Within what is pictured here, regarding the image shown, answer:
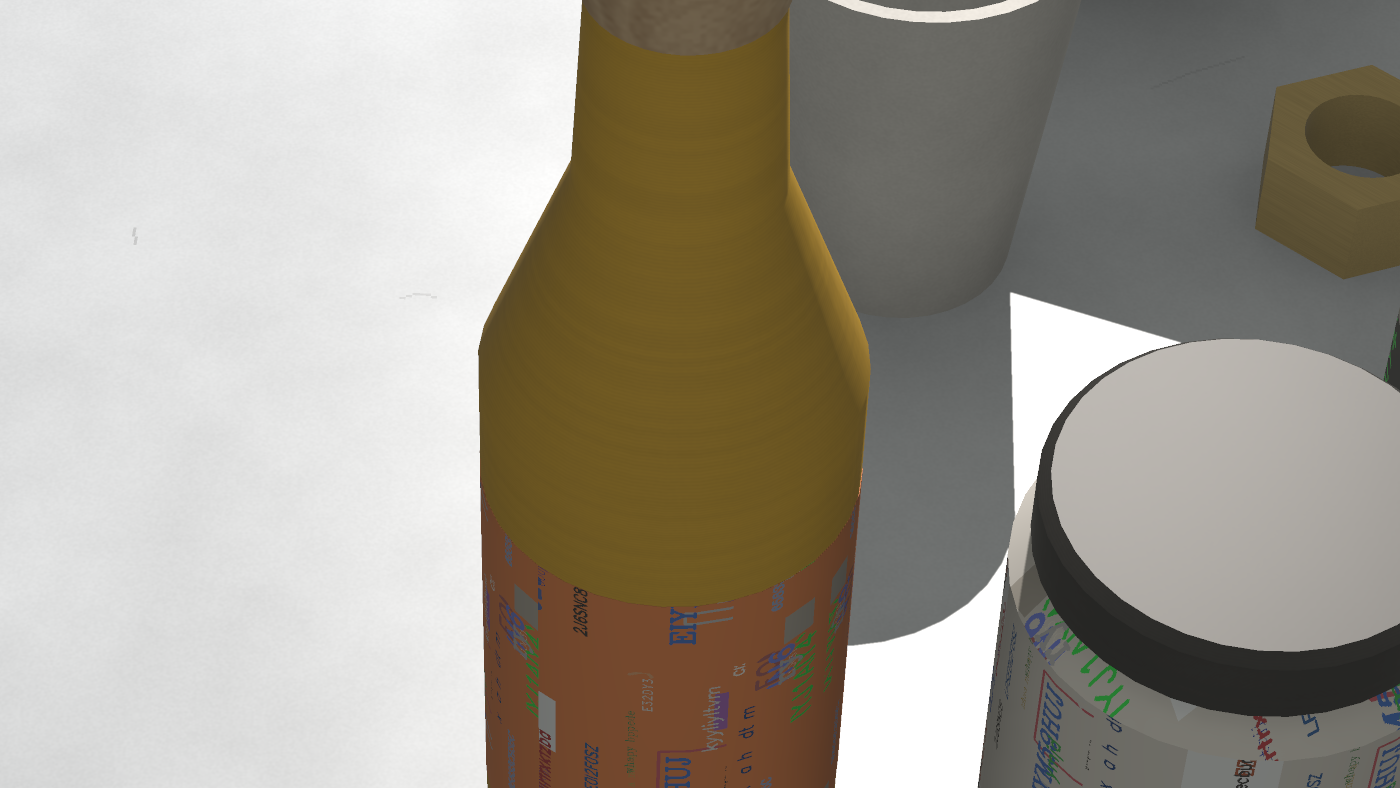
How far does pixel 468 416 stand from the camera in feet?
2.548

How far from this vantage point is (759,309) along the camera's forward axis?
1.862 ft

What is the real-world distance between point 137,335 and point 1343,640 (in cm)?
29.9

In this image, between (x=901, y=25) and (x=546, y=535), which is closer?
(x=546, y=535)

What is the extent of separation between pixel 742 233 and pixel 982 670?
0.197 metres

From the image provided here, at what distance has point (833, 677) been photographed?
63.5 cm

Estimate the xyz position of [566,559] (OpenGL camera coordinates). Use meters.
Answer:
(-0.020, -0.025, -0.594)

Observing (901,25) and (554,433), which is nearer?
(554,433)

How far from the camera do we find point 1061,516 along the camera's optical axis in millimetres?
596

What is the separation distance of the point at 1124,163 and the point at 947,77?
103 millimetres

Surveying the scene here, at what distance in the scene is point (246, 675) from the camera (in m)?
0.731

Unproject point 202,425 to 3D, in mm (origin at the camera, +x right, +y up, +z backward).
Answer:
(-98, -6, -773)

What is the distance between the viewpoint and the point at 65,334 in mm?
789

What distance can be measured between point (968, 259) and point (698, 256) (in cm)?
23.5

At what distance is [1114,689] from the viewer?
1.952 feet

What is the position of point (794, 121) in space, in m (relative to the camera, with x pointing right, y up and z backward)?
(0.018, 0.053, -0.766)

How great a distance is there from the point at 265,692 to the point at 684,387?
18.6cm

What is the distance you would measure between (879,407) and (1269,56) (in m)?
0.138

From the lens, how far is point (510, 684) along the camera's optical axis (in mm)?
630

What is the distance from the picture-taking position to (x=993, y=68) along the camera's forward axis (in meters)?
0.740
